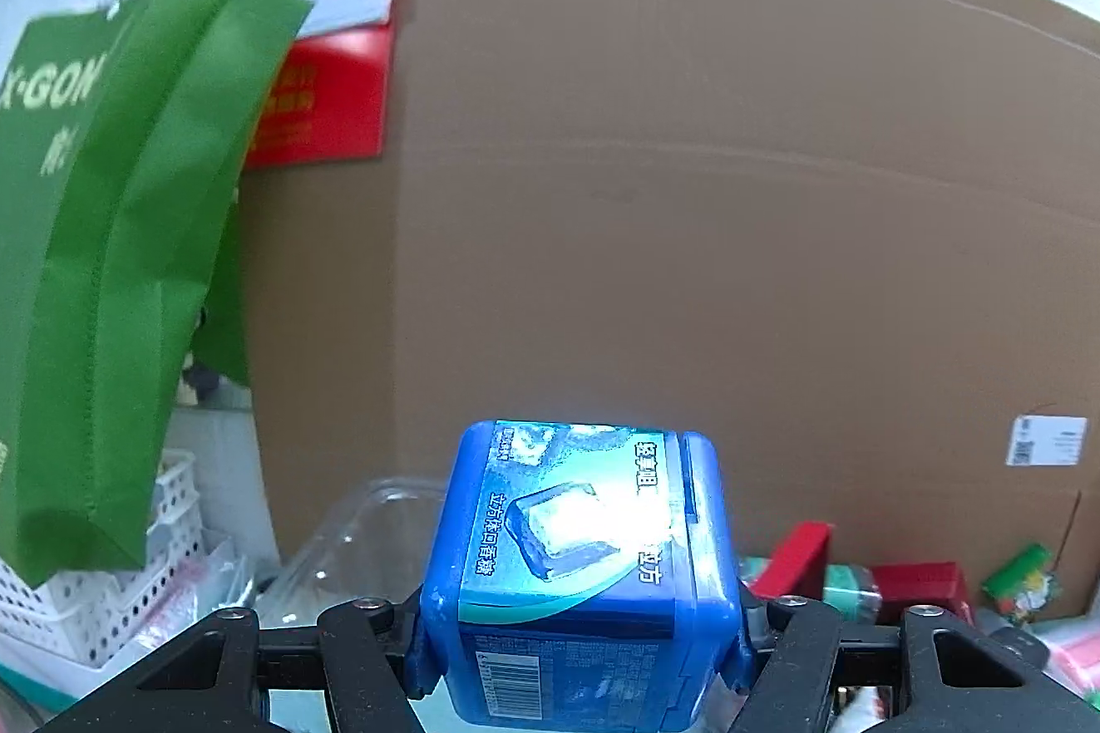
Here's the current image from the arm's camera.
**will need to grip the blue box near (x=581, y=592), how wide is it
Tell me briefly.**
About 5.3 cm across.

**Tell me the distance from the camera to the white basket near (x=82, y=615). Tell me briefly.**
Close to 30.3 cm.

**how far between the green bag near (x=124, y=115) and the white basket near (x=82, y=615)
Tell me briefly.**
Around 31.0 cm.

